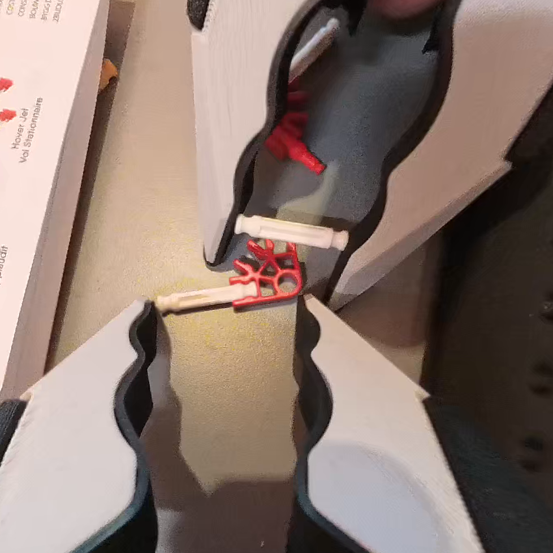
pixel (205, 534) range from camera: 133mm
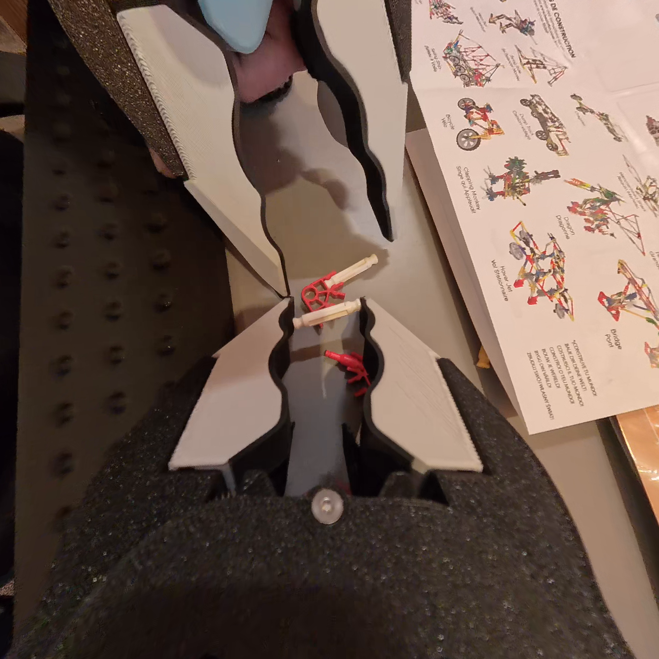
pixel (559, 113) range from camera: 165mm
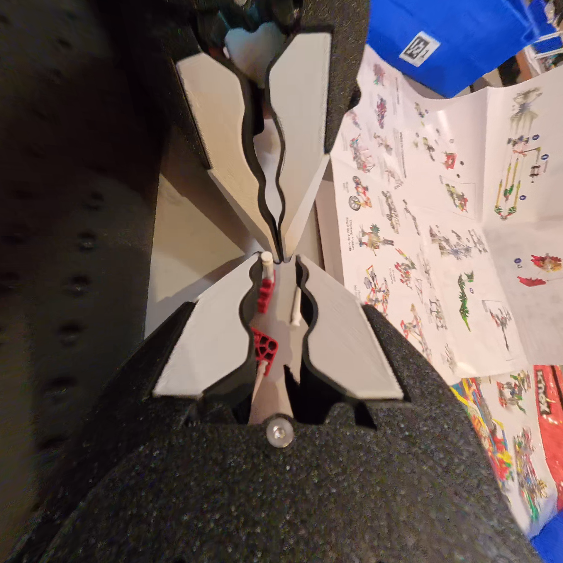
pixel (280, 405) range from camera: 155mm
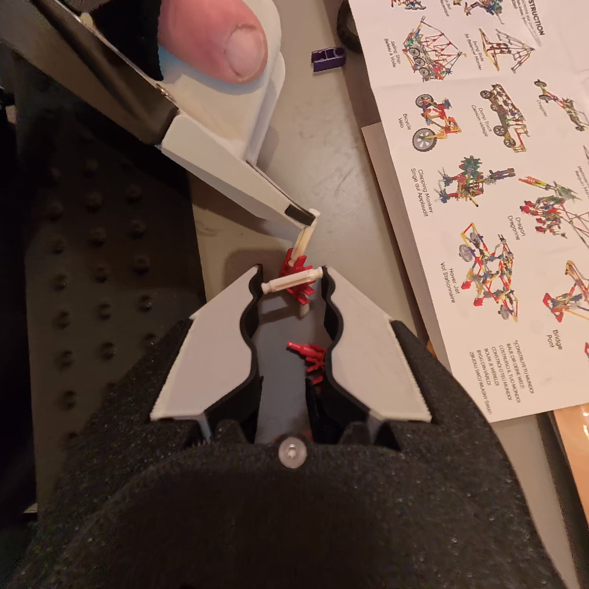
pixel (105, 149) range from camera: 150mm
